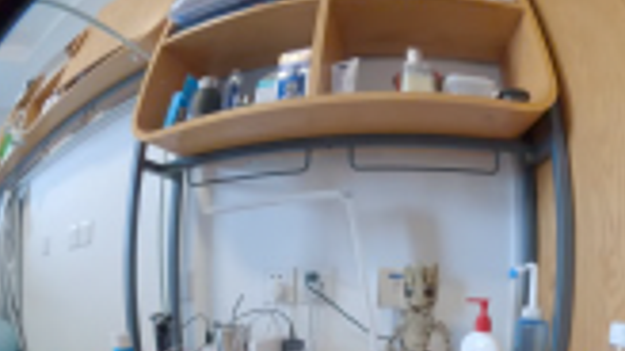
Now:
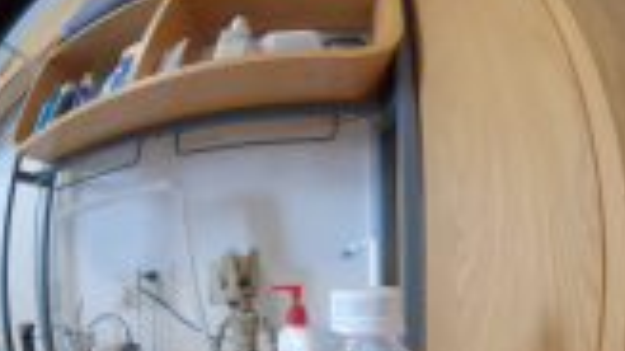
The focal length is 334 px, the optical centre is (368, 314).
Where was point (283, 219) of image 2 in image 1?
[442, 236]
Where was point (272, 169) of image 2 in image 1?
[431, 190]
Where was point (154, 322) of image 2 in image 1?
[310, 319]
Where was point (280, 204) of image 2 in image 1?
[439, 222]
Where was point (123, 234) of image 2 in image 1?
[279, 235]
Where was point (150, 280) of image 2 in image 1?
[311, 281]
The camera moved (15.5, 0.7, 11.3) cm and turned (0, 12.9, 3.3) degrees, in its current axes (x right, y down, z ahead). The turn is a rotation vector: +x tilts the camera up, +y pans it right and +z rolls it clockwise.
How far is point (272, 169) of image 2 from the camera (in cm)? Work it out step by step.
Match in image 1: (431, 190)
Lens distortion: too large to triangulate
Depth ≈ 59.7 cm
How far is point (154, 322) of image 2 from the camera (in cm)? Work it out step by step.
Match in image 1: (310, 319)
Lens distortion: too large to triangulate
Depth ≈ 59.1 cm
